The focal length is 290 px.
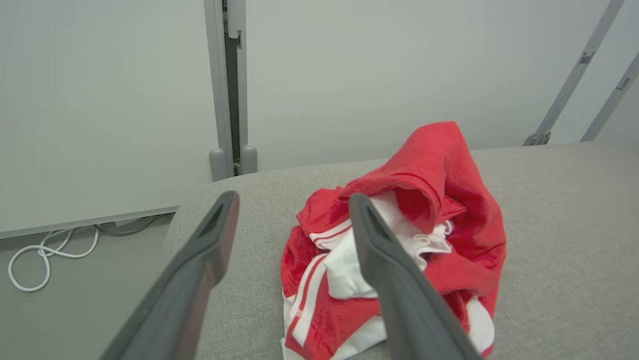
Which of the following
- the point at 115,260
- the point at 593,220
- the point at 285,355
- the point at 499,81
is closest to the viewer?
the point at 285,355

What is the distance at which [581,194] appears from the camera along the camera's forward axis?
0.44 meters

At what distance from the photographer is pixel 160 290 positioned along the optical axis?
0.211ft

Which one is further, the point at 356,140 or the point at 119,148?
the point at 356,140

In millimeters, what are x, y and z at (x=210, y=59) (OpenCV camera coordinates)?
(-215, -239, 547)

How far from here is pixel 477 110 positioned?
88.5cm

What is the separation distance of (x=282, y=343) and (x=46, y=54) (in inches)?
23.66

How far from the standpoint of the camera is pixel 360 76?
2.232ft

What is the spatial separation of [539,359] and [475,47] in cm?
73.7

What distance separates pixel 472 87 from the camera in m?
0.82

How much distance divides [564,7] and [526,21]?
12.6 centimetres

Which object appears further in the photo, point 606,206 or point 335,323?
point 606,206

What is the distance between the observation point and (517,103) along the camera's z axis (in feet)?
3.03

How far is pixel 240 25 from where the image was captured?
1.739 feet

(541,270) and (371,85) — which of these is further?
(371,85)

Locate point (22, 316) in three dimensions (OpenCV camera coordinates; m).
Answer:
(-0.617, 0.284, 0.506)

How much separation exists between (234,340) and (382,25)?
0.65m

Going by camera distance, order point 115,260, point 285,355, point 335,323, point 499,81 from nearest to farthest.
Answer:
point 335,323, point 285,355, point 115,260, point 499,81

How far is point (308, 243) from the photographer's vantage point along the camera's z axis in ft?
0.83

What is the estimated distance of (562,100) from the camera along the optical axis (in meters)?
0.97

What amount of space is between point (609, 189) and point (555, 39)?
0.57 m

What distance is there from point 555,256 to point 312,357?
30.5cm

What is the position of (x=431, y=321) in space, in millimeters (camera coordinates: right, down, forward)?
(24, 30, 61)
